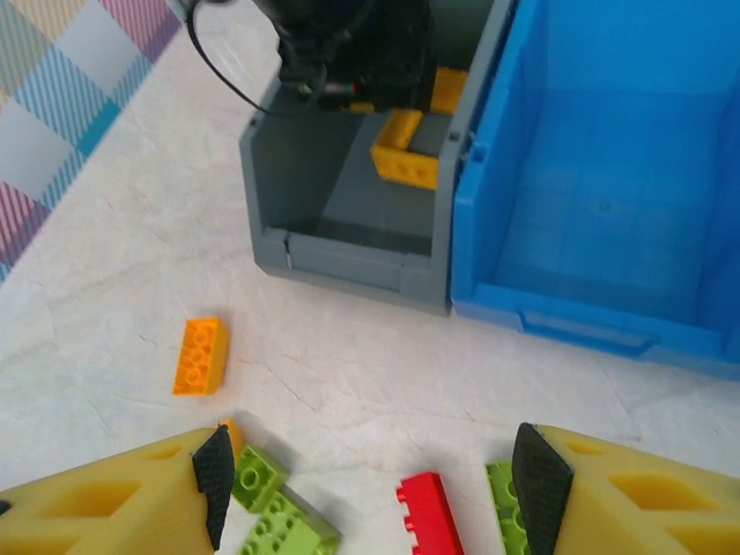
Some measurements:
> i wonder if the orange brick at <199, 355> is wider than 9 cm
no
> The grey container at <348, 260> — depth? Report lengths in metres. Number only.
0.310
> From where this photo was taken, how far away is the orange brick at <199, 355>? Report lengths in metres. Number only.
0.367
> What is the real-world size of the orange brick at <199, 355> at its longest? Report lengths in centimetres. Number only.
6.3
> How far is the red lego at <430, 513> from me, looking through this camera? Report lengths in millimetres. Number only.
256
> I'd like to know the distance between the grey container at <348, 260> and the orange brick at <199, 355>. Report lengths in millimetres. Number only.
155
